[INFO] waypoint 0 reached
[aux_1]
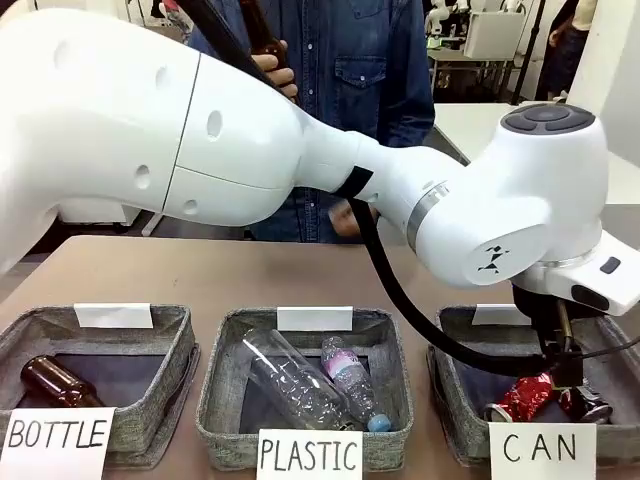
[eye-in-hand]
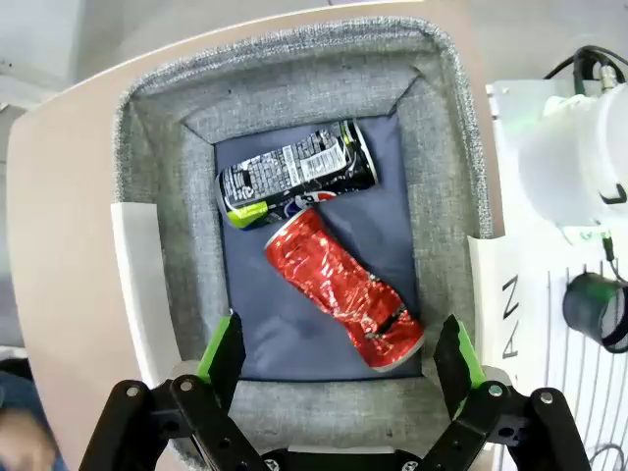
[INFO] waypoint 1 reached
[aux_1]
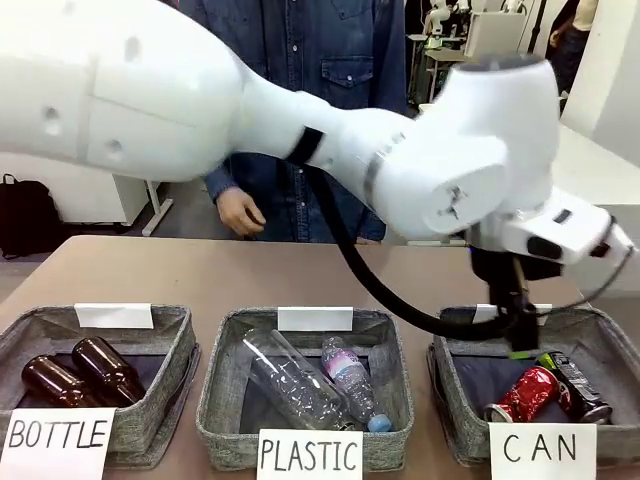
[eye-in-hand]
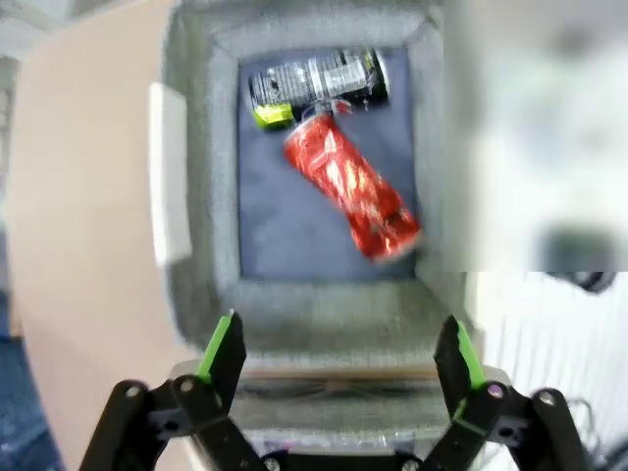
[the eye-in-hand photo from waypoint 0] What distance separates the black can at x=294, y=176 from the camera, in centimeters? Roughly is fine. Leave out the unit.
24
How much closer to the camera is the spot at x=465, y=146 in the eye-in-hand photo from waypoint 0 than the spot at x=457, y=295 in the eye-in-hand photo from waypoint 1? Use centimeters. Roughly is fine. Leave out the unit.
9
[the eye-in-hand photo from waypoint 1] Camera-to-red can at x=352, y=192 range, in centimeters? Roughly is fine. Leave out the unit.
27
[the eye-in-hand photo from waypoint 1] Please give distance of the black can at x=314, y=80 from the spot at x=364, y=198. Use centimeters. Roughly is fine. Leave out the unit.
10
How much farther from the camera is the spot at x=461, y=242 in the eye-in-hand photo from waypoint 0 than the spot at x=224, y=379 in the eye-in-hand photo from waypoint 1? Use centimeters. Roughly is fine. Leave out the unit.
12
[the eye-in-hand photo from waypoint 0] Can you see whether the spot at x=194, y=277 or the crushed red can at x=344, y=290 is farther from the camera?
spot at x=194, y=277
